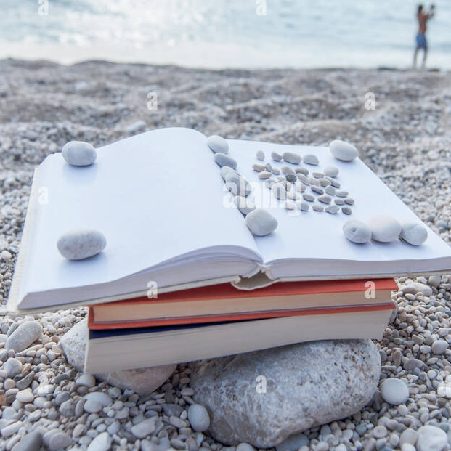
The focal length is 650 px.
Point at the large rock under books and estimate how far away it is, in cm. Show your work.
Location: (285, 389)
Endpoints: (198, 402), (379, 370)
Size in pixels = sqrt((379 - 198)**2 + (402 - 370)**2) = 184 px
Real size ~ 12.2 cm
Distance from the camera = focal length * real size / size in pixels = 650 * 12.2 / 184 = 43.1 cm
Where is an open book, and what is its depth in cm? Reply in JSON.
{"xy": [197, 226], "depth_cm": 41.0}
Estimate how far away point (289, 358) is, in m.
0.44
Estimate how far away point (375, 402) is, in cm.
45.4
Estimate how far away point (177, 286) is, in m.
0.39
